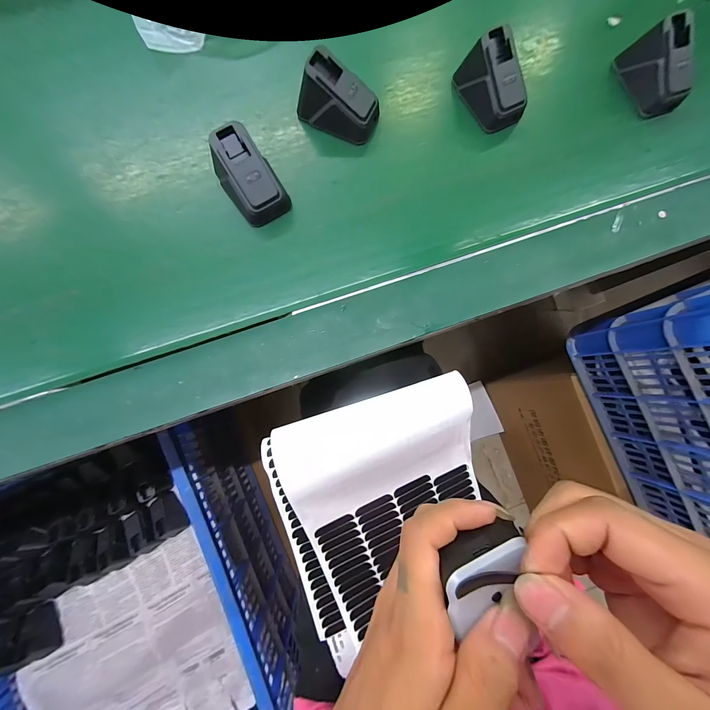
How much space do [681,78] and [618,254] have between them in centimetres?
16.2

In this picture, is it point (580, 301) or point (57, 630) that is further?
point (580, 301)

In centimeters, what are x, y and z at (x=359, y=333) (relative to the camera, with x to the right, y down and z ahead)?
(0.3, -1.8, 25.1)

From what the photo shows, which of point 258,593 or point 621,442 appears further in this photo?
point 621,442

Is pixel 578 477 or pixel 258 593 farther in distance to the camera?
pixel 578 477

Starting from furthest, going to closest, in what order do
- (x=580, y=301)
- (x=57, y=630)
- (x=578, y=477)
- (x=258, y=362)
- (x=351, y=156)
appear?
(x=580, y=301)
(x=578, y=477)
(x=57, y=630)
(x=351, y=156)
(x=258, y=362)

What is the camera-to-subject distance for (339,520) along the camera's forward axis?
0.890 ft

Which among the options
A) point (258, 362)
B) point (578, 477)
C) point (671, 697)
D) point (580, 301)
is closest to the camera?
point (671, 697)

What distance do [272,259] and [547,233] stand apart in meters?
0.252

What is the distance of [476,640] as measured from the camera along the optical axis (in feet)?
0.419

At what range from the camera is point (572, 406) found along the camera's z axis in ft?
2.010

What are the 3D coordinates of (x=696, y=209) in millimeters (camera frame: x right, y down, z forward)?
(310, -132, 277)

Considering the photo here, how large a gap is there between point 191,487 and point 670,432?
2.379 ft

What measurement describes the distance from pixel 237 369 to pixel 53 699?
0.675m

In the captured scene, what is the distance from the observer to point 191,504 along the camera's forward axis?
42.5 cm

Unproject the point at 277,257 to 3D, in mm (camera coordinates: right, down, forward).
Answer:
(-70, -88, 275)

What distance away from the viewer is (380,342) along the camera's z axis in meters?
0.252

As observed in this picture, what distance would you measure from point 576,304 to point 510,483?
0.620 m

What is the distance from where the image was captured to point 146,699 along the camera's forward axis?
0.485 m

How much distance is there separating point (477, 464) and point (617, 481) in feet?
1.513

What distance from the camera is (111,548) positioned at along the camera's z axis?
0.483m

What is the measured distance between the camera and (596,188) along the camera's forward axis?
295mm

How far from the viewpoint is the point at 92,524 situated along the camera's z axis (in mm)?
489
